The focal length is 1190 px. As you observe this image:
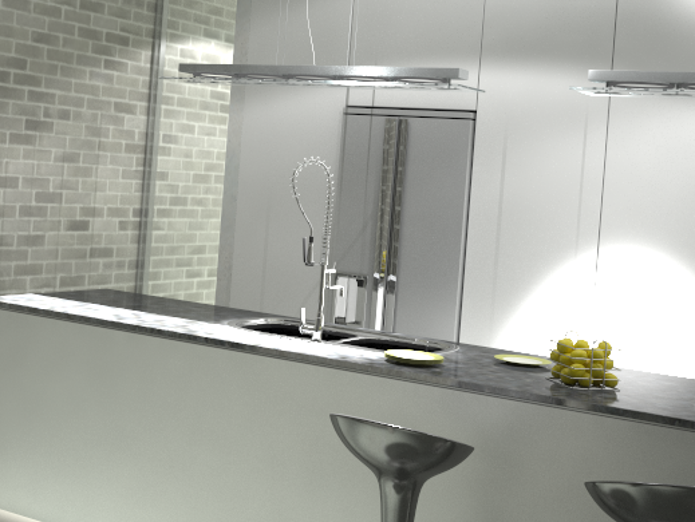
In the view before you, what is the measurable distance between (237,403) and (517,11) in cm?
263

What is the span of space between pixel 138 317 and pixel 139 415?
1.44ft

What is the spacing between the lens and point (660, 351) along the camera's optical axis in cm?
575

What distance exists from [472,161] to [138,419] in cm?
232

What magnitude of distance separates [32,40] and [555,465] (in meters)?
4.31

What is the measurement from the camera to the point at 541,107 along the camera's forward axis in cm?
598

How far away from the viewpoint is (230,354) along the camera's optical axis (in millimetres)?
4612

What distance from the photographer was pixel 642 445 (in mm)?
3887

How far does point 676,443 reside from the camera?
384 cm

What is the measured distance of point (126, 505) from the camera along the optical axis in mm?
4872

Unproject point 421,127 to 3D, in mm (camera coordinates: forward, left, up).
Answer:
(6242, -383, 698)

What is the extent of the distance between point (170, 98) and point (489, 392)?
435 cm

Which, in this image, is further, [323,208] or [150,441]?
[323,208]

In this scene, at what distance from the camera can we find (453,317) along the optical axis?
619 centimetres

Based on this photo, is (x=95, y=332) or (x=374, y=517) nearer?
(x=374, y=517)

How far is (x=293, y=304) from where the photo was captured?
6684 millimetres

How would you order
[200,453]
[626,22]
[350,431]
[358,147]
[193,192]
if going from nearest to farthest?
[350,431]
[200,453]
[626,22]
[358,147]
[193,192]

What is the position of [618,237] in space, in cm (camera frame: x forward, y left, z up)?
(582, -128, 12)

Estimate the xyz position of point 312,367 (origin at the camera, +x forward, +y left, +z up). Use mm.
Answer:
(4442, 132, -393)

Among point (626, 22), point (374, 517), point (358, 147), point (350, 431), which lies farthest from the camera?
point (358, 147)

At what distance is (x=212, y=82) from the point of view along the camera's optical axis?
5483 millimetres

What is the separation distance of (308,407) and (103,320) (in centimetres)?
102

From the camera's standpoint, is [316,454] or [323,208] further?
[323,208]
